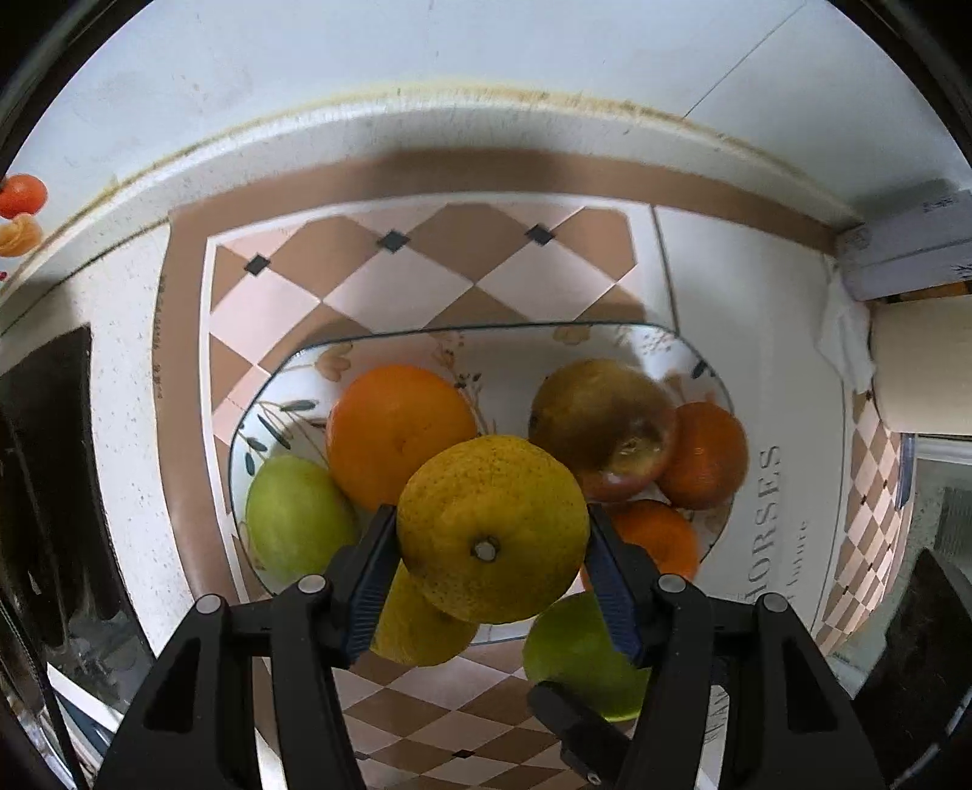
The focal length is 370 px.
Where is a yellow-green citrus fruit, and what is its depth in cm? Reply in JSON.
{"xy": [492, 529], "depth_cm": 9.1}
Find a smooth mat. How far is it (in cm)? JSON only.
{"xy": [377, 286], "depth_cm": 18.5}
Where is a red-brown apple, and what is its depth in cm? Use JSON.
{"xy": [602, 426], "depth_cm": 13.7}
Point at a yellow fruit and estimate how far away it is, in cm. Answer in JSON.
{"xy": [420, 626], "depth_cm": 12.6}
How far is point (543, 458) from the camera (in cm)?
10.6
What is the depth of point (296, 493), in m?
0.132
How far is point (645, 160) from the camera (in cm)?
20.0
